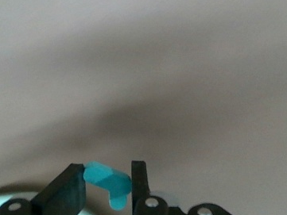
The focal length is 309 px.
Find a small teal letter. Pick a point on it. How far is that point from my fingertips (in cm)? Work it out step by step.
Where the fingertips would meet: pixel (103, 178), depth ≈ 16.4 cm
Small teal letter: pixel (106, 179), depth ≈ 14.8 cm
Forward = object depth − fingertip depth = 14.8 − 16.4 = -1.6 cm
Right of the fingertips ≈ 0.2 cm
Down from the fingertips ≈ -0.6 cm
Straight-line distance = √(forward² + right² + down²) = √((-1.6)² + 0.2² + (-0.6)²) = 1.7 cm
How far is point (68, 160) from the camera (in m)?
0.270
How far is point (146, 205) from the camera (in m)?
0.115
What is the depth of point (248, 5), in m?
0.249
